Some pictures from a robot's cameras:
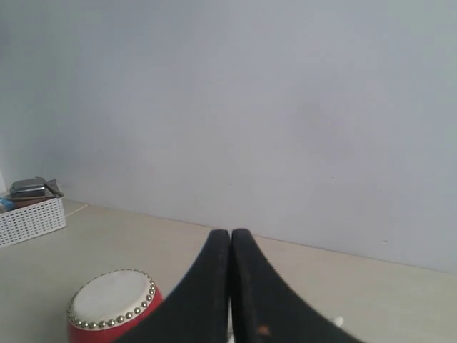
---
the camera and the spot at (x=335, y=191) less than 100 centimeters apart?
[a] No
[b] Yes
[b] Yes

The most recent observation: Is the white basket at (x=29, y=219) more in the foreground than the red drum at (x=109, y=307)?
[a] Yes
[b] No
[b] No

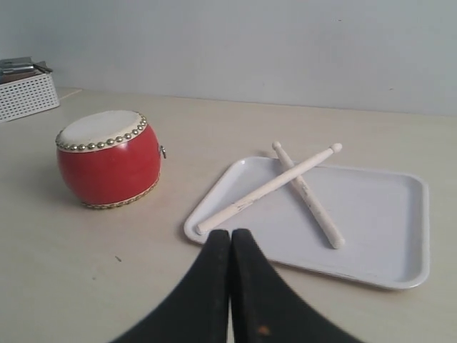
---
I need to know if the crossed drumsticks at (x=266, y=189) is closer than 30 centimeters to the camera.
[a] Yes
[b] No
[b] No

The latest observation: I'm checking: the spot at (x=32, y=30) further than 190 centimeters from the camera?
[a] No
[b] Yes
[a] No

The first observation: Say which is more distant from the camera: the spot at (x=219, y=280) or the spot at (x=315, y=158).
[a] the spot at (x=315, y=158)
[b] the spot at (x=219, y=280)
[a] the spot at (x=315, y=158)

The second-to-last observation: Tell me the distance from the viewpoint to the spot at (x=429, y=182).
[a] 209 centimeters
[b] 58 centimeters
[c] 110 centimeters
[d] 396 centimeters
[b] 58 centimeters

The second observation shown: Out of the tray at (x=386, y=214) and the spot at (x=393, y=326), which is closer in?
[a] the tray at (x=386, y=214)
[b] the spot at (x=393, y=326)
[b] the spot at (x=393, y=326)

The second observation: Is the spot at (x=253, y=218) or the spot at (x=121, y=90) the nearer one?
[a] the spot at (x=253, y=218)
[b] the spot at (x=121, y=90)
[a] the spot at (x=253, y=218)

